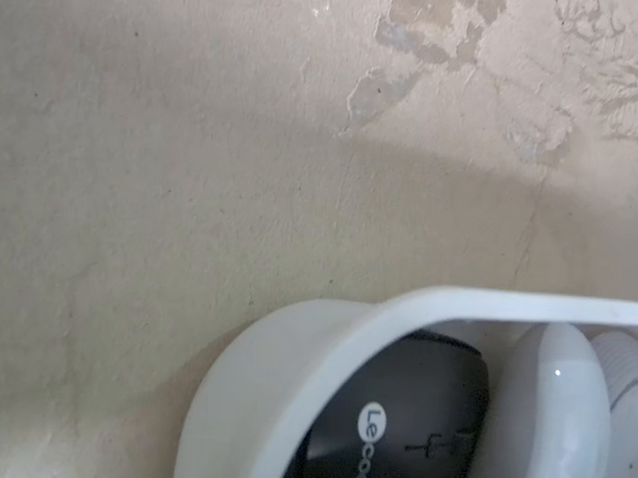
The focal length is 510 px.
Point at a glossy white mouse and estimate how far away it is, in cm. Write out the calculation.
Pixel: (548, 420)
Opposite edges: (487, 411), (607, 460)
Size in the image = √((607 − 487)² + (460 − 411)²) = 130 px
Physical size ≈ 4.4 cm
Distance from the camera = focal length × physical size ÷ size in the image = 510 × 4.4 ÷ 130 = 17.3 cm
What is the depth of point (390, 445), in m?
0.14
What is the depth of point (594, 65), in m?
0.23
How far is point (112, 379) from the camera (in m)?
0.13
